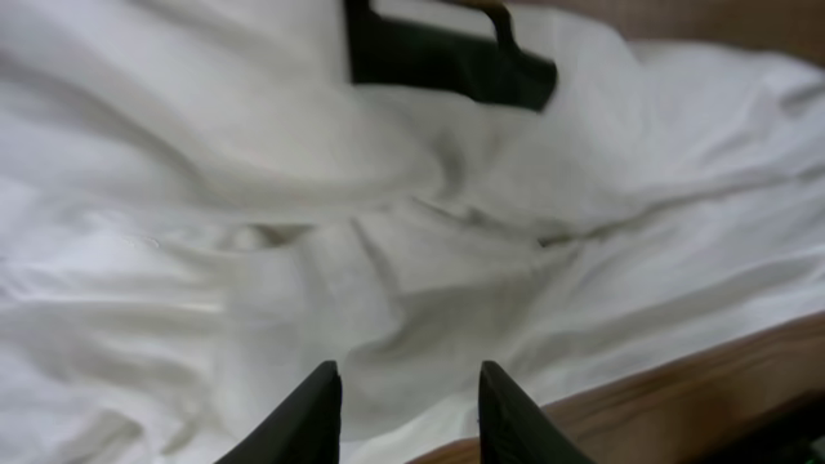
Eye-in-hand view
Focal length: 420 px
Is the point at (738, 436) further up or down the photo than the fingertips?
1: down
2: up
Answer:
1
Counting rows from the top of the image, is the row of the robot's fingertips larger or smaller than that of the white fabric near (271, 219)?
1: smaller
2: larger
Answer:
2
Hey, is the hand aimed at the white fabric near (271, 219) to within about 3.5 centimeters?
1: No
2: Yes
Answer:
1
